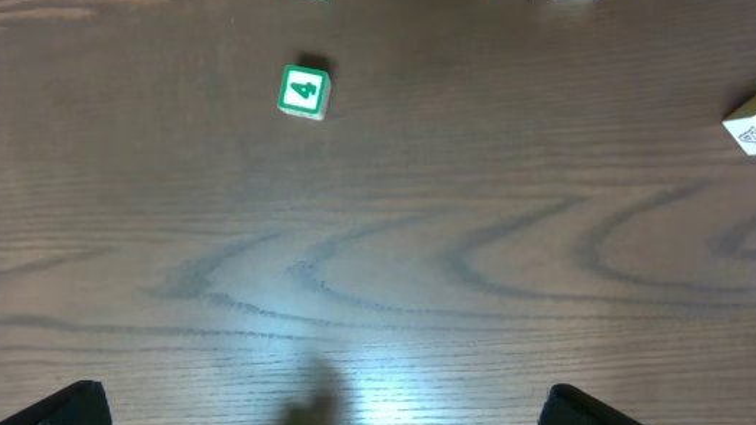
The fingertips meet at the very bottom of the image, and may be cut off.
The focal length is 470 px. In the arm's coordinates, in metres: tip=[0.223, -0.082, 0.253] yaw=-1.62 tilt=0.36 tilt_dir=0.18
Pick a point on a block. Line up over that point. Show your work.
Block: pixel (750, 124)
Going straight down, the gripper lands at: (347, 248)
Offset right in the picture: about 0.258 m
Offset up in the picture: about 0.090 m
Picture right, in the arm's axes = (cos(yaw), sin(yaw)) = (cos(-1.62), sin(-1.62)) = (-0.049, -0.999)
Picture up, in the arm's axes = (-sin(yaw), cos(yaw)) = (0.999, -0.049)
Move = offset right * picture right + offset up * picture up = 0.258 * (-0.049, -0.999) + 0.090 * (0.999, -0.049) = (0.077, -0.262) m
Goal = tip + move = (0.223, -0.082) + (0.077, -0.262) = (0.300, -0.344) m
Length of the move = sqrt(0.077^2 + (-0.262)^2) = 0.273 m
Lined up before the move (within 0.02 m)? 0.273 >= 0.02, so no
